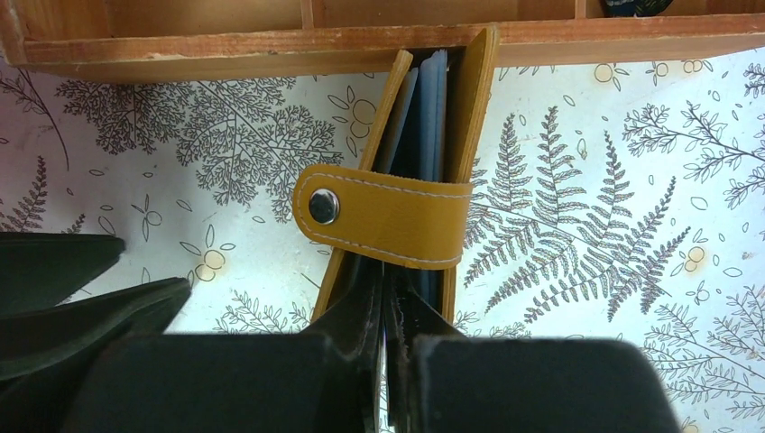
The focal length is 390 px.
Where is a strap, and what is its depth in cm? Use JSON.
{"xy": [397, 225], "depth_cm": 9.6}
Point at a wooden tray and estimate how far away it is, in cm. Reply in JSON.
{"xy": [115, 41], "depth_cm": 11.2}
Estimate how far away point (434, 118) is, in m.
0.11
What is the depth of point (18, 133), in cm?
16.0
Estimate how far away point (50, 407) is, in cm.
11.1
